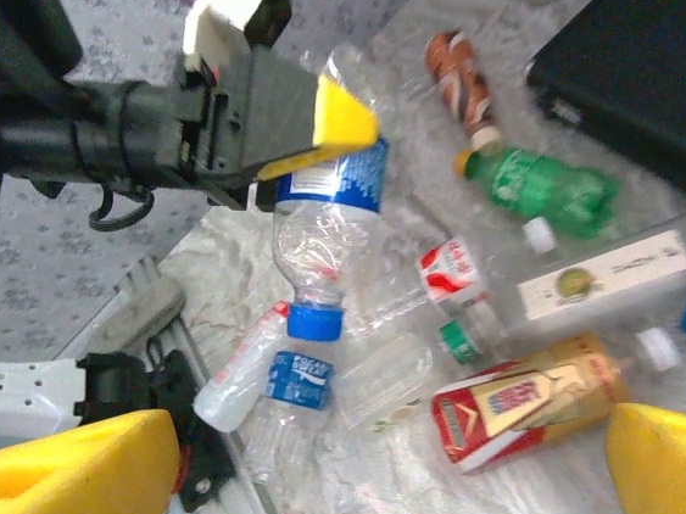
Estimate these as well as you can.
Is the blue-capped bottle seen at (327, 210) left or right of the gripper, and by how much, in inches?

left: 1.2 in

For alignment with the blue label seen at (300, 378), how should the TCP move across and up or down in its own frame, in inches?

left: 3.3 in and down: 9.3 in

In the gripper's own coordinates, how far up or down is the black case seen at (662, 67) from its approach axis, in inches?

up: 1.6 in

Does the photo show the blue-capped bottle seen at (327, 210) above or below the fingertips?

above

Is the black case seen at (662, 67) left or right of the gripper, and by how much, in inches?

right: 9.5 in

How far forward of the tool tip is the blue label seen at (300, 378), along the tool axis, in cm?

roughly 29.3 cm

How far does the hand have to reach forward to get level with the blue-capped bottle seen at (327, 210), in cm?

roughly 15.9 cm

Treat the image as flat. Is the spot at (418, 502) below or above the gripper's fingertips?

below

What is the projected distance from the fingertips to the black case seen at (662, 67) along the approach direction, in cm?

roughly 36.8 cm

